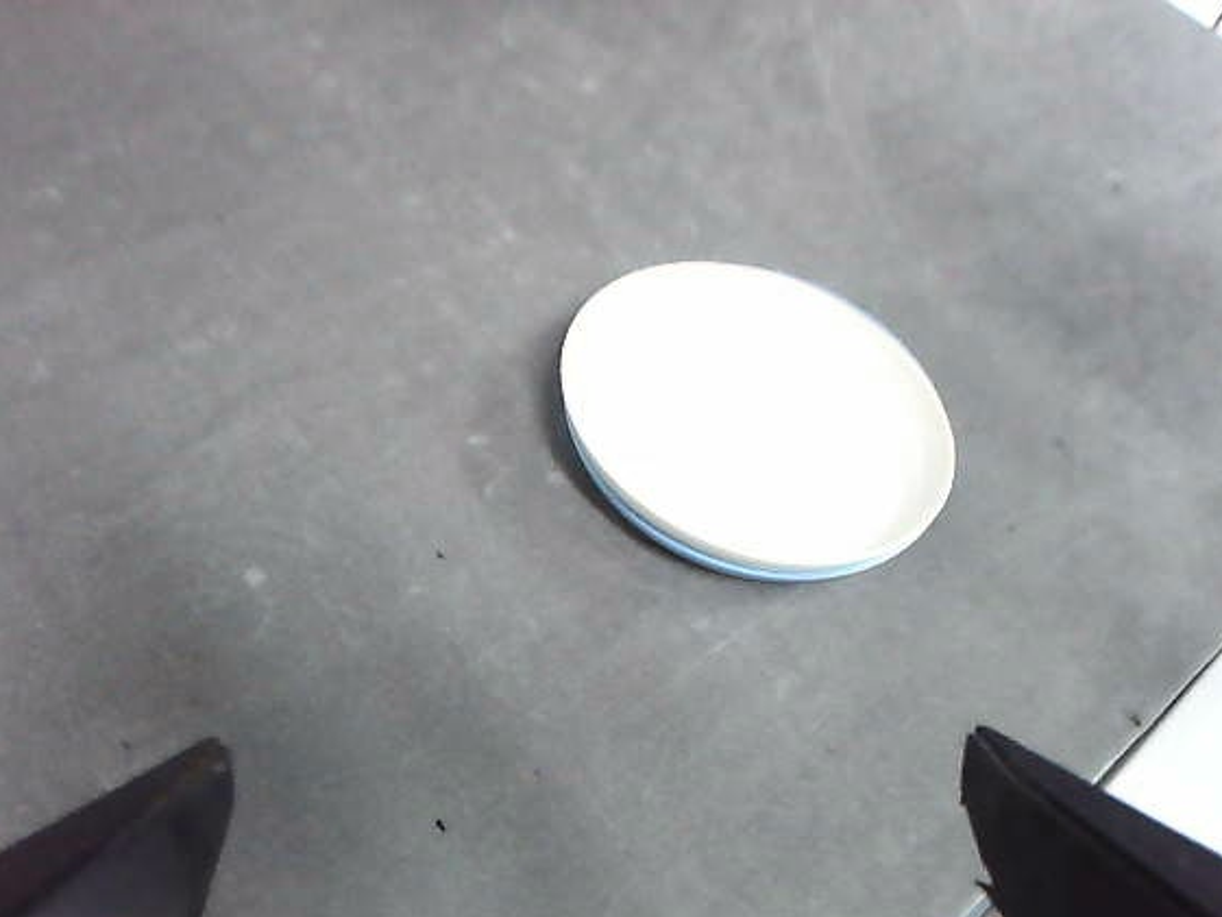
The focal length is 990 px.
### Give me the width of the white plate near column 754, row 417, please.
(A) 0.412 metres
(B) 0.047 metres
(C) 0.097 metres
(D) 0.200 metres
D

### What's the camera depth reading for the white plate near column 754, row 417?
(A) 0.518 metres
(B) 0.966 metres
A

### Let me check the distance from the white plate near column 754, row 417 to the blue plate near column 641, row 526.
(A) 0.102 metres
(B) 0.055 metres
A

